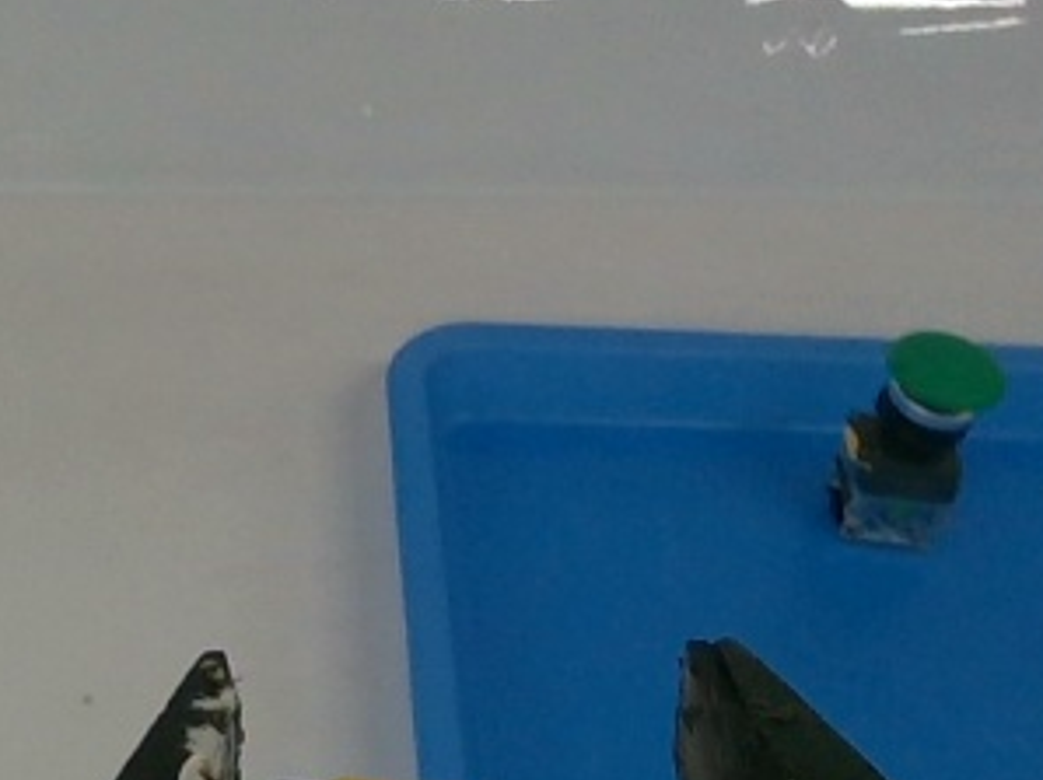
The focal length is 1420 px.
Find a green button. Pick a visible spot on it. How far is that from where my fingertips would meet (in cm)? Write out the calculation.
Where the fingertips would meet: pixel (469, 706), depth ~ 10.0 cm
Green button: pixel (946, 369), depth ~ 47.6 cm
Forward = object depth - fingertip depth = 47.6 - 10.0 = 37.6 cm
Right of the fingertips ~ 19.3 cm
Down from the fingertips ~ -2.9 cm
Distance = sqrt(forward**2 + right**2 + down**2) = sqrt(37.6**2 + 19.3**2 + (-2.9)**2) = 42.4 cm
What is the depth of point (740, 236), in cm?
66.7
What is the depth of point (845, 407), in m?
0.56
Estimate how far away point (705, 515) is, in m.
0.52
